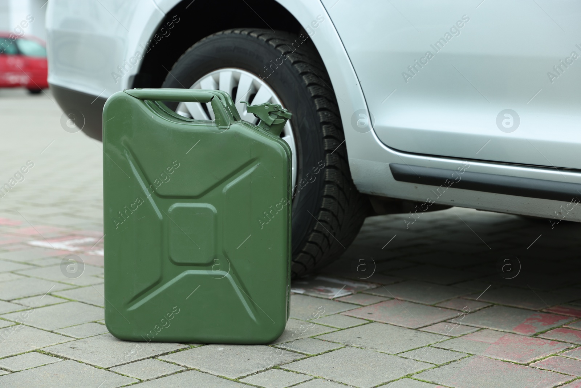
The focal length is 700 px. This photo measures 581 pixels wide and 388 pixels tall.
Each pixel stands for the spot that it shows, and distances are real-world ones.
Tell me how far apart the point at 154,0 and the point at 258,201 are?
1293 millimetres

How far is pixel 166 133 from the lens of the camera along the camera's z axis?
212 centimetres

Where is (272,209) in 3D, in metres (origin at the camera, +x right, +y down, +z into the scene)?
(-0.05, 0.05, 2.11)

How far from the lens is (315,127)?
8.65 feet

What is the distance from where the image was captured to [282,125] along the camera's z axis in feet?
7.39

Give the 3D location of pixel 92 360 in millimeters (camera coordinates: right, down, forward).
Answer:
(-573, 482, 2025)

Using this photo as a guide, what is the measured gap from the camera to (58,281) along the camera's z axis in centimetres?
293

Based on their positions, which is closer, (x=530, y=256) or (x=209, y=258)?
(x=209, y=258)

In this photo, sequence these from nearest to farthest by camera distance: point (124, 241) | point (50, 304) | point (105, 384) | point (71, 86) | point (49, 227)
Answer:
point (105, 384), point (124, 241), point (50, 304), point (71, 86), point (49, 227)

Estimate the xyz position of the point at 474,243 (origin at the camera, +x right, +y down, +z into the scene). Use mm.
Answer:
(996, 269, 3787)

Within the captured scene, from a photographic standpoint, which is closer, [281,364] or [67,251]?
[281,364]

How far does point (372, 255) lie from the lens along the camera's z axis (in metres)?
3.44

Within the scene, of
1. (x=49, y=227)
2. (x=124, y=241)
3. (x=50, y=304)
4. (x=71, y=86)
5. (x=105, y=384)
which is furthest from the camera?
(x=49, y=227)

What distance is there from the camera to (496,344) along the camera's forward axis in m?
2.20

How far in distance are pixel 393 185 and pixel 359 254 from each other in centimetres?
100

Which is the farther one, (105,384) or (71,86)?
(71,86)

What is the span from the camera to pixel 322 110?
8.66 feet

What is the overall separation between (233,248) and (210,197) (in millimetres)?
171

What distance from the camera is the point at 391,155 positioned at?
2.48 meters

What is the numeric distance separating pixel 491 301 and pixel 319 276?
741 millimetres

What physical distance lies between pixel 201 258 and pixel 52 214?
2.66 metres

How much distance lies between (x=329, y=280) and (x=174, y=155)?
3.65ft

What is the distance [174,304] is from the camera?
218cm
